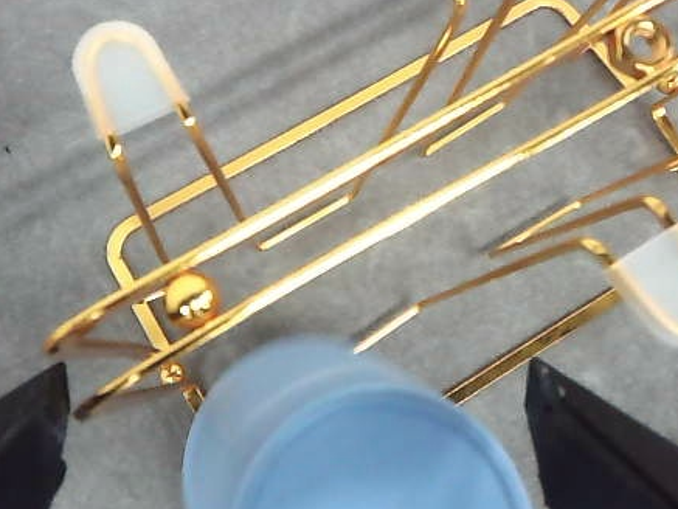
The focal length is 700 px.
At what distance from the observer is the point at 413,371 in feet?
0.94

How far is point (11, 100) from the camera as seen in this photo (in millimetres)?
293

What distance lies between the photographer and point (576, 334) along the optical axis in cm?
29.7

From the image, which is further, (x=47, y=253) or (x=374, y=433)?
(x=47, y=253)

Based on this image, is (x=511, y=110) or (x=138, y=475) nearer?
(x=138, y=475)

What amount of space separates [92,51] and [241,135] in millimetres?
153

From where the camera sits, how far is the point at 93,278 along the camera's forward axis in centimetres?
28.3

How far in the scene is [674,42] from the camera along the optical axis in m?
0.33

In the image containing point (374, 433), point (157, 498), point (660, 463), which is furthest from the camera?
point (157, 498)

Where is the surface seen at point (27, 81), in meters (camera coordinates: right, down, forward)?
(-0.135, -0.075, 0.296)

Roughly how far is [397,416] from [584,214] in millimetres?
192

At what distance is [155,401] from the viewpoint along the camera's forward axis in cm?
27.7

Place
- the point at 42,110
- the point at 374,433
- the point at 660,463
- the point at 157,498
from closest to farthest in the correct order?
1. the point at 660,463
2. the point at 374,433
3. the point at 157,498
4. the point at 42,110

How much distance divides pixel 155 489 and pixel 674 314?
20.0 cm

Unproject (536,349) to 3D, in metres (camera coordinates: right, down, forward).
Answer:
(0.079, 0.038, 0.294)

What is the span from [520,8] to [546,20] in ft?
0.04

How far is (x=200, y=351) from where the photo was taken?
0.28 metres

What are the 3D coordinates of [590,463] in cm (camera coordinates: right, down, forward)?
(3.6, 3.0, 10.6)

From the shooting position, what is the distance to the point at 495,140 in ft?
1.01

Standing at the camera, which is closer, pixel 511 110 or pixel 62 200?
pixel 62 200

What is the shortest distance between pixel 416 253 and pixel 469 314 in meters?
0.03

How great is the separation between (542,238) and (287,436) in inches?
7.42

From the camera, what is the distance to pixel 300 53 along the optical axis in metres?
0.31
